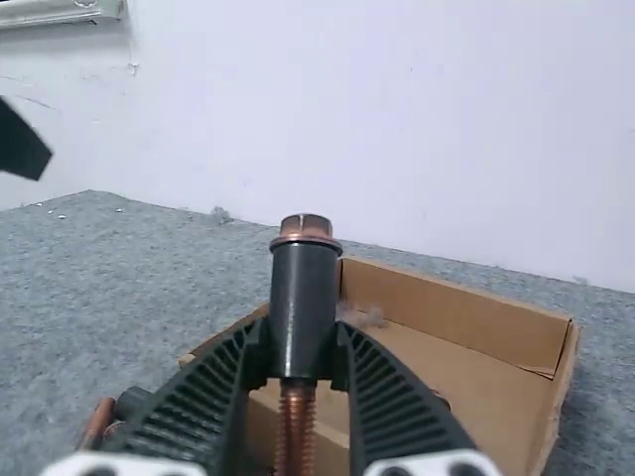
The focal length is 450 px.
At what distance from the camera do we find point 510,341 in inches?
11.36

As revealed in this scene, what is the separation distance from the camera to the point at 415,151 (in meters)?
0.461

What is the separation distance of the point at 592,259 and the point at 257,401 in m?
0.354

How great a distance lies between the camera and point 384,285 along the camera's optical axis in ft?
1.085

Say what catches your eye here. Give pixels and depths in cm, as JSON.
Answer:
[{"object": "white wall", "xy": [398, 98], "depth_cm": 45.3}]

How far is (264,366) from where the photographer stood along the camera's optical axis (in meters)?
0.113

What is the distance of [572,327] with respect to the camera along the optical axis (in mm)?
263

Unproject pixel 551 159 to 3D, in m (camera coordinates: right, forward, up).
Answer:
(0.203, 0.407, 0.072)

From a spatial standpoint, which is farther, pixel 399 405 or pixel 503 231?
pixel 503 231

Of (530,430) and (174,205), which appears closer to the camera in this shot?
(530,430)

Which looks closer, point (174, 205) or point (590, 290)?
point (590, 290)

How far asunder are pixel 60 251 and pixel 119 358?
0.241 metres

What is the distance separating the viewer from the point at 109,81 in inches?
24.63

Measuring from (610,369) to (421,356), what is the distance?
124mm

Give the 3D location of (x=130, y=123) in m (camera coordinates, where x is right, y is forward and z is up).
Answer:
(-0.277, 0.634, 0.163)

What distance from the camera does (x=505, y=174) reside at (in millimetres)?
428

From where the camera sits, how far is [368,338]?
109mm

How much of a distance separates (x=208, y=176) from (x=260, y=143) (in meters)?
0.099
